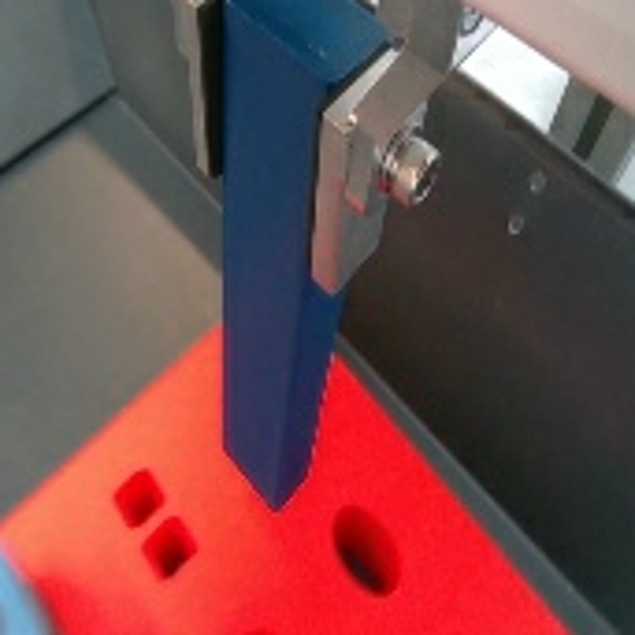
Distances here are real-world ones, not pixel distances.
- Euclidean the point at x=102, y=388–the point at x=139, y=61: 0.203 meters
- depth reading for the point at x=339, y=391: 0.317 meters
- the point at x=506, y=57 z distance from camera: 0.389 meters
- nearer to lens (the point at x=139, y=61 / the point at x=87, y=462): the point at x=87, y=462
